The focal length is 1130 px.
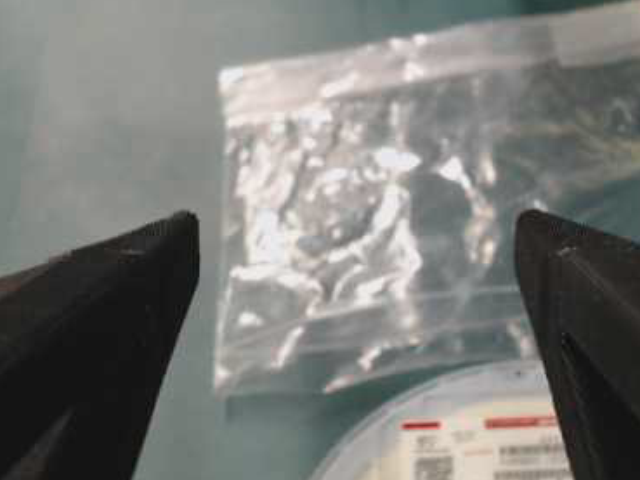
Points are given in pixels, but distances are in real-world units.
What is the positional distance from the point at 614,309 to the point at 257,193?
0.42 metres

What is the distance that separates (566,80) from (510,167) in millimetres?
65

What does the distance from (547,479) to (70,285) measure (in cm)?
31.0

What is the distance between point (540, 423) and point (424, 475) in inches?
1.84

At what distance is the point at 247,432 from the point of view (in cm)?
44.0

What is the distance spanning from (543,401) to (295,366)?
0.331 ft

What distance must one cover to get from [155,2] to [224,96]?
0.11 meters

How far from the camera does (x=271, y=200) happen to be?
1.713ft

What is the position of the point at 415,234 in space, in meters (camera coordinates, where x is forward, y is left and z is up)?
(0.487, -0.041, 0.002)

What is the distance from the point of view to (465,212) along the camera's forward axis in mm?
489

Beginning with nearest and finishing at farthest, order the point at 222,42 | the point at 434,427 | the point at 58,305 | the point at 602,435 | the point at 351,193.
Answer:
1. the point at 58,305
2. the point at 602,435
3. the point at 434,427
4. the point at 351,193
5. the point at 222,42

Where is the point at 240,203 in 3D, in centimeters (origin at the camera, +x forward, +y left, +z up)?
(52.5, 3.7, 1.7)

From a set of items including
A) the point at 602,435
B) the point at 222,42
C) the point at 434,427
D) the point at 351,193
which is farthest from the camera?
the point at 222,42

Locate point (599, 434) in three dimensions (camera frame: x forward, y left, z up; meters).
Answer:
(0.128, -0.032, -0.022)

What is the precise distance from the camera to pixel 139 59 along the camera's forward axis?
0.62 meters

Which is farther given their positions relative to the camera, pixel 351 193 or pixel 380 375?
pixel 351 193

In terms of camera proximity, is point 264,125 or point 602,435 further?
point 264,125

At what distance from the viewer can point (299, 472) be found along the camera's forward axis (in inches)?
16.66

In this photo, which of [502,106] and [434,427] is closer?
[434,427]

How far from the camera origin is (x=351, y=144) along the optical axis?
0.54 metres

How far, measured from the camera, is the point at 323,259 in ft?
1.61

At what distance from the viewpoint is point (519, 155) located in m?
0.51

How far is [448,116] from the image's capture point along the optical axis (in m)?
0.53
